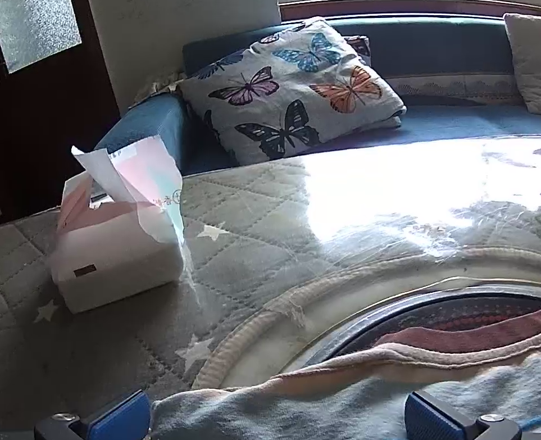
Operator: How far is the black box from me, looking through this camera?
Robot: The camera can't see the black box from here.
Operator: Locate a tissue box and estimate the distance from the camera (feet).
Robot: (118, 258), 0.8 feet
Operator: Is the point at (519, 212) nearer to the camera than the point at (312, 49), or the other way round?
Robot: The point at (519, 212) sits closer.
